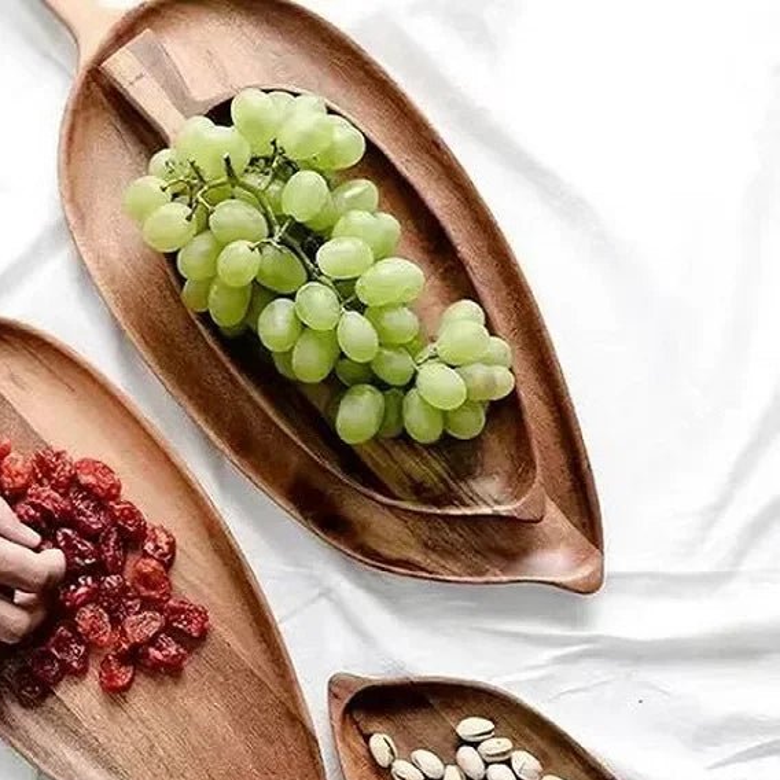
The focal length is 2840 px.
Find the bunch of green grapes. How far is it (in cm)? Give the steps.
Pixel: (316, 269)
Edges: (179, 132), (475, 434)
Size in pixels = sqrt((475 - 179)**2 + (434 - 132)**2) = 423 px
True size ~ 18.7 cm
Depth = focal length * true size / size in pixels = 2840 * 18.7 / 423 = 125.6 cm
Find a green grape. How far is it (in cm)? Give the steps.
Pixel: (390, 282)
Edges: (357, 290), (423, 275)
Size in pixels = sqrt((423 - 357)**2 + (290 - 275)**2) = 68 px
True size ~ 3.0 cm
Depth = focal length * true size / size in pixels = 2840 * 3.0 / 68 = 125.3 cm
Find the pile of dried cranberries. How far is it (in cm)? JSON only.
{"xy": [95, 570], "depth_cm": 127.7}
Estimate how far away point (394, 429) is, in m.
1.280
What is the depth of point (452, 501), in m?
1.284
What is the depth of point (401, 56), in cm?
132.1
